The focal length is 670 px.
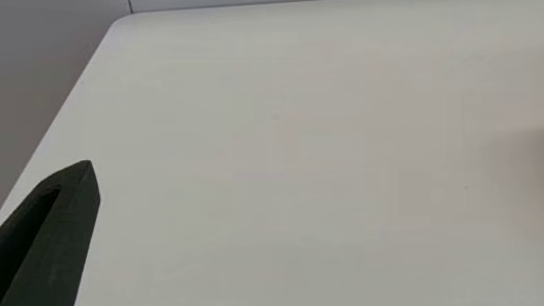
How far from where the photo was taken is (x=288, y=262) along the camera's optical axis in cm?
40.4

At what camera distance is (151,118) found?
21.89 inches

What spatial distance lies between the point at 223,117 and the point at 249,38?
0.454 ft

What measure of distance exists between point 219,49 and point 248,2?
10.4 cm

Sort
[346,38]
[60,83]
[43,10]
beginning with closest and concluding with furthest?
[346,38] < [43,10] < [60,83]

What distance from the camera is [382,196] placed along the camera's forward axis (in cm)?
44.5

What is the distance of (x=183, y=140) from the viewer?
52.5cm

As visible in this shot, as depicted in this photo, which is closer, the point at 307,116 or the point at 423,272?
the point at 423,272

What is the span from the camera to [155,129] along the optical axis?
1.774 feet

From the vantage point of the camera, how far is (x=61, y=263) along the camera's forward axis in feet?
0.335

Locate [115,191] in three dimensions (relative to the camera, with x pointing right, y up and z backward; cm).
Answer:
(-11.0, -2.8, -47.9)

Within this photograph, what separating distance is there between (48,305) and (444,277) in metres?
0.319

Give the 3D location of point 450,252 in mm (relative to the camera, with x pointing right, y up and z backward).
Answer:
(109, -61, -396)

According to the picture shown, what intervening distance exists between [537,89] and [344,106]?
15.7cm

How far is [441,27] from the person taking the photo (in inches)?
25.10

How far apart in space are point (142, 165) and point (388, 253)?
0.661ft

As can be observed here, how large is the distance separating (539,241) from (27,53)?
1.987 ft

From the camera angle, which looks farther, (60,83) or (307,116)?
(60,83)

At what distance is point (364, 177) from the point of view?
464mm

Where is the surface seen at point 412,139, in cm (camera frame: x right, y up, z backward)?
(10.5, 1.0, -49.5)

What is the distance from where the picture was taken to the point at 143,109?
0.570 meters

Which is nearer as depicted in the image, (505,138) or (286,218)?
(286,218)

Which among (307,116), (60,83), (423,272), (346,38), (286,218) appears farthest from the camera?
(60,83)
